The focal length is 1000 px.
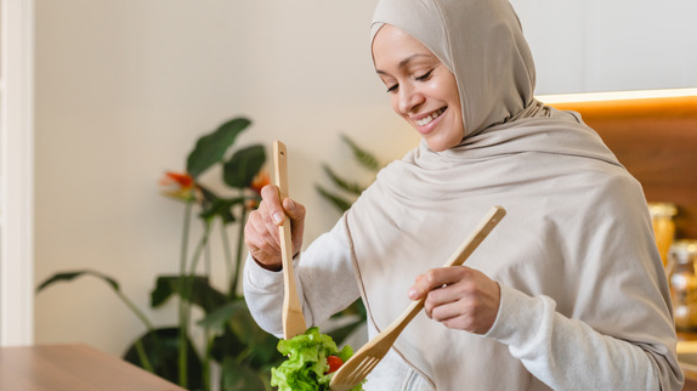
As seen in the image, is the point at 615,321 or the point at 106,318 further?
the point at 106,318

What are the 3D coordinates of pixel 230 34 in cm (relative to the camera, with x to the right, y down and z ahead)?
(-43, -58, 362)

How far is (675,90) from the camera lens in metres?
2.71

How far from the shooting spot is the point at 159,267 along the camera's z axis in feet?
11.5

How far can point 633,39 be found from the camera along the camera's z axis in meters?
2.82

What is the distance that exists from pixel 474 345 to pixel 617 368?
0.66 feet

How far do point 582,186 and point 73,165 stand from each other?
238 centimetres

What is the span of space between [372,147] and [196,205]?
76cm

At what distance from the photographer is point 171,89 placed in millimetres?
3520

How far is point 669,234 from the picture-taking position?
9.89 feet

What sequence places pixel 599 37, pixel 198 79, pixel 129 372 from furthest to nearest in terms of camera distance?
1. pixel 198 79
2. pixel 599 37
3. pixel 129 372

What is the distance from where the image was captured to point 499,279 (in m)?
1.33

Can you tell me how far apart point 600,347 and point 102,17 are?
102 inches

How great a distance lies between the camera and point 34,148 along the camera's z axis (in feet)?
10.8

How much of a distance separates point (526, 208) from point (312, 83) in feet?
8.18

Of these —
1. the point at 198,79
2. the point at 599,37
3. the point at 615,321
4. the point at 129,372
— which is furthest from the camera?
the point at 198,79

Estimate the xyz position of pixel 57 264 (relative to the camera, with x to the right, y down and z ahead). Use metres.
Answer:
(-0.99, 0.23, 3.36)

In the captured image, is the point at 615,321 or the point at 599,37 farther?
the point at 599,37

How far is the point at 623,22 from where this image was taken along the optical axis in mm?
2855

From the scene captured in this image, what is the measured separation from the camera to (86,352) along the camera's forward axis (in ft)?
7.11

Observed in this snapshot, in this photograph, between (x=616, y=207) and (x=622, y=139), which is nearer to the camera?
(x=616, y=207)

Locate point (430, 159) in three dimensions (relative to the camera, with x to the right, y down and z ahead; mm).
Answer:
(122, -53, 1498)

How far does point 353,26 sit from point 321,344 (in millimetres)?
2858
